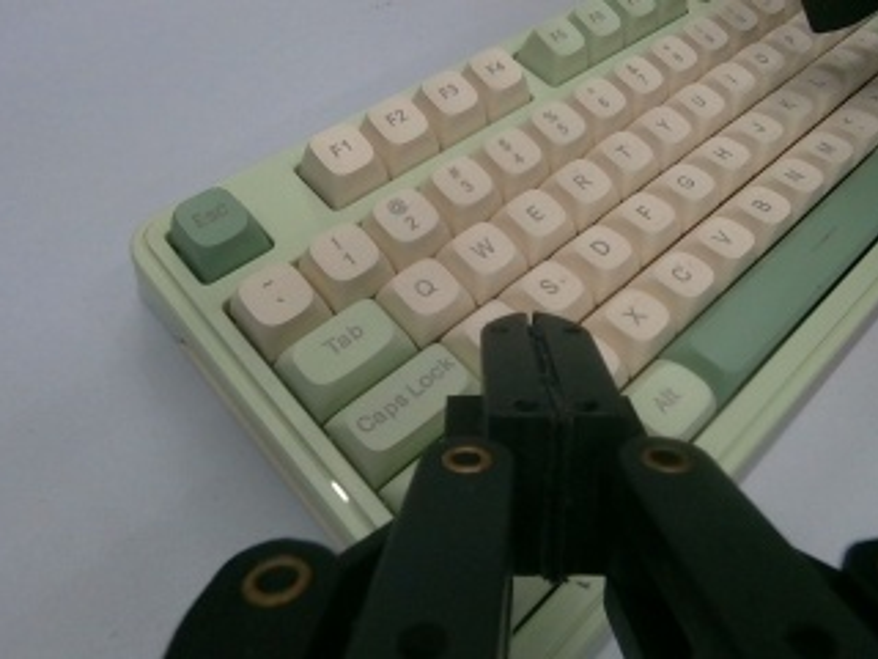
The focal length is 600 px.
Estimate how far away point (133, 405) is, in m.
0.155
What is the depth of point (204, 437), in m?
0.151
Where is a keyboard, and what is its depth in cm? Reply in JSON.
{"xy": [681, 171], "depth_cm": 17.0}
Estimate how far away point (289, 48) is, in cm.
24.5
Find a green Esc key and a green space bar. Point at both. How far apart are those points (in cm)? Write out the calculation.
Green Esc key: pixel (218, 240), depth ≈ 13.9 cm
Green space bar: pixel (720, 350), depth ≈ 14.0 cm
Difference in the image plane ≈ 12.0 cm
Depth difference = 14.0 - 13.9 = 0.1 cm
Total distance = sqrt(difference in the image plane^2 + depth difference^2) = sqrt(12.0^2 + 0.1^2) = 12.0 cm
